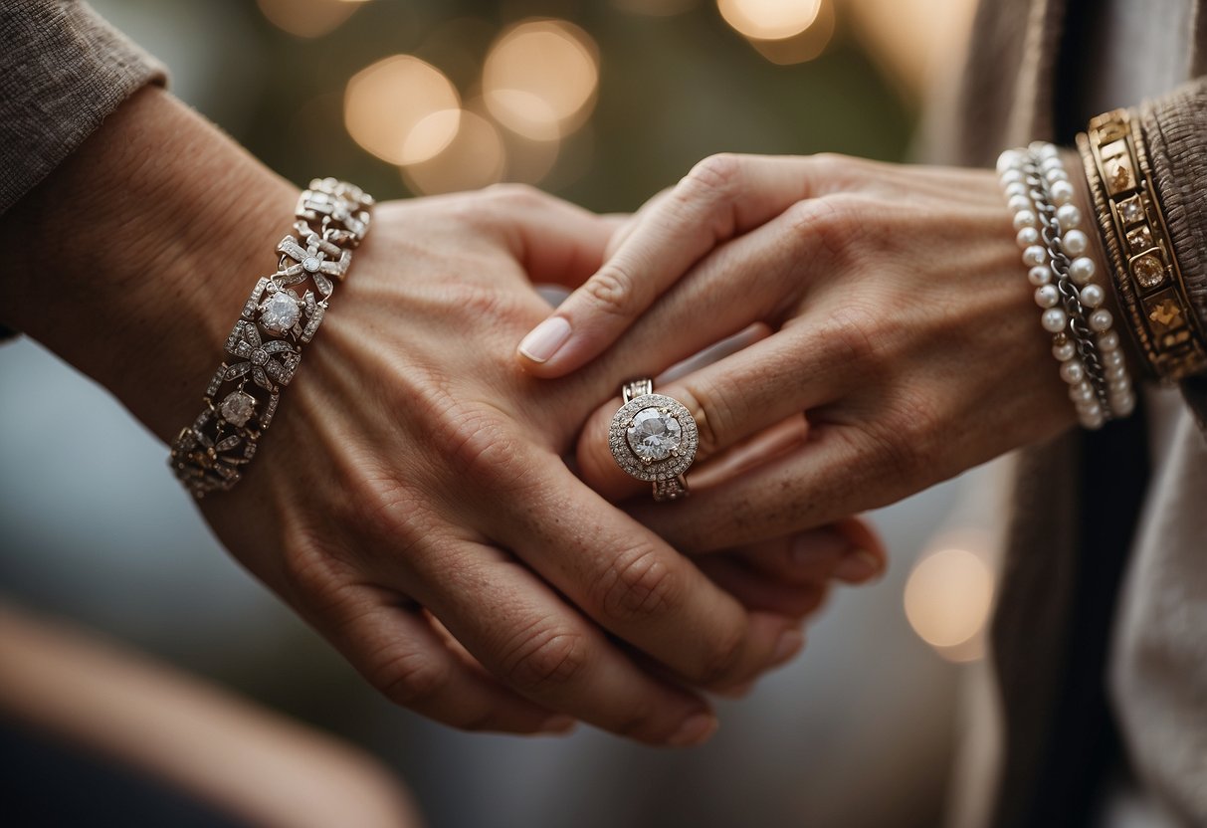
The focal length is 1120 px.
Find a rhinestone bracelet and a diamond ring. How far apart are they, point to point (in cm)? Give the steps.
Rhinestone bracelet: at (272, 335), depth ~ 24.4 cm
Diamond ring: at (653, 438), depth ~ 24.2 cm
Offset across the image ~ 8.6 cm
Depth offset = 24.4 - 24.2 = 0.2 cm
Total distance = sqrt(offset across the image**2 + depth offset**2) = sqrt(8.6**2 + 0.2**2) = 8.6 cm
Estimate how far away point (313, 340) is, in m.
0.250
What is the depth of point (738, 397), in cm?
24.4
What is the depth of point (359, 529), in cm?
24.5
